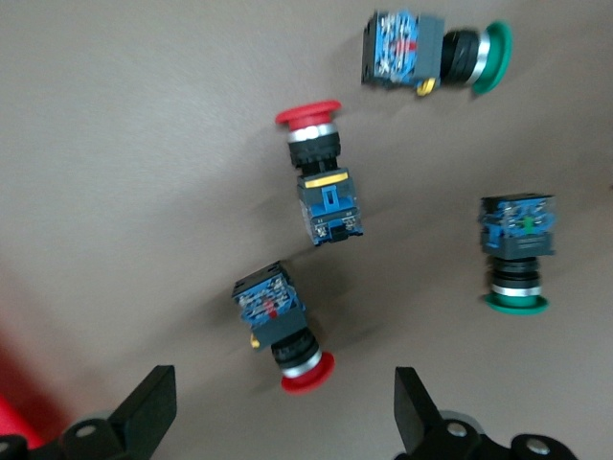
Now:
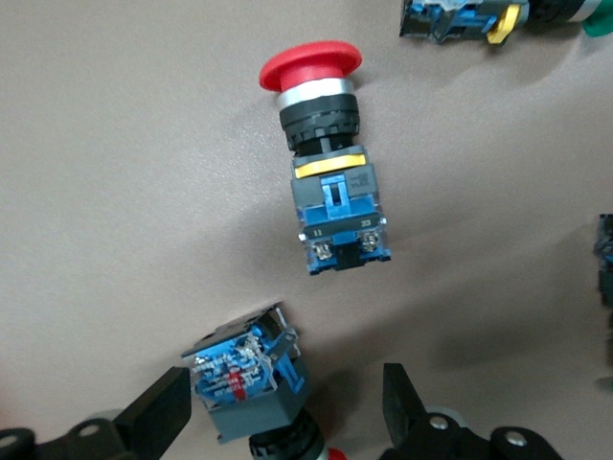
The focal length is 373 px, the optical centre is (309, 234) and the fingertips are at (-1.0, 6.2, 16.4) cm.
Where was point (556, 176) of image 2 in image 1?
[457, 175]
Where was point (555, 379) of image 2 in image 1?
[454, 298]
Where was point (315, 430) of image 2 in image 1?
[313, 337]
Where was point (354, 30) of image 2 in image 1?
[331, 78]
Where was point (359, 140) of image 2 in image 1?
[339, 156]
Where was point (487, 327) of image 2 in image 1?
[415, 269]
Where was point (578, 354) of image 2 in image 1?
[468, 282]
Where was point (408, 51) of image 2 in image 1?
[367, 92]
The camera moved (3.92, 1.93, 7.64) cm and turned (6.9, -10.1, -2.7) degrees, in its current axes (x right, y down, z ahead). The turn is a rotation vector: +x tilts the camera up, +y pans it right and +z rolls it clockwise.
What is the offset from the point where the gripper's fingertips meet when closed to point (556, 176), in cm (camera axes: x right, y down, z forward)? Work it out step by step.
Same point in image 1: (457, 175)
Lens distortion: small
Without the rotation = (457, 175) rotated by (-6.9, 10.1, 2.7) degrees = (539, 226)
Shift in y = 226 − 176 = 50 px
Pixels from centre = 226 − 234 = -8 px
Depth = (focal length × move down − pixels from centre × move ahead) / shift = (373 × 1.93 − (-8) × 7.64) / 50 = (719.89 − (-61.12)) / 50 = 781.01 / 50 = 15.6 cm
Right of the camera ≈ 10.5 cm
Down from the camera ≈ -2.4 cm
From the fingertips = (right, down, depth) − fingertips = (10.5, -2.4, 15.6) − (-1.0, 6.2, 16.4) = (11.5, -8.6, -0.8) cm
Between the fingers? no
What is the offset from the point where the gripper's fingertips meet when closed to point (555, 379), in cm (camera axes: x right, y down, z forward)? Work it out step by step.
Same point in image 1: (454, 298)
Lens distortion: small, but there's too little parallax to triangulate reliably
Depth ≈ 16.5 cm
Right of the camera = (x − centre x) × depth / focal length = (555 − 309) × 16.5 / 373 = 10.9 cm
Down from the camera = (y − centre y) × depth / focal length = (379 − 234) × 16.5 / 373 = 6.4 cm
From the fingertips = (right, down, depth) − fingertips = (10.9, 6.4, 16.5) − (-1.0, 6.2, 16.4) = (11.9, 0.2, 0.1) cm
Between the fingers? no
